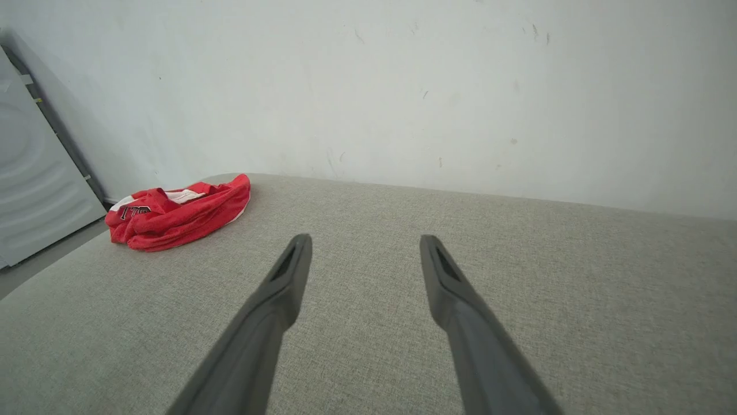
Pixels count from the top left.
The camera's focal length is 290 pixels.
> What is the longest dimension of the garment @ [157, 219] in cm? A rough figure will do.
19 centimeters
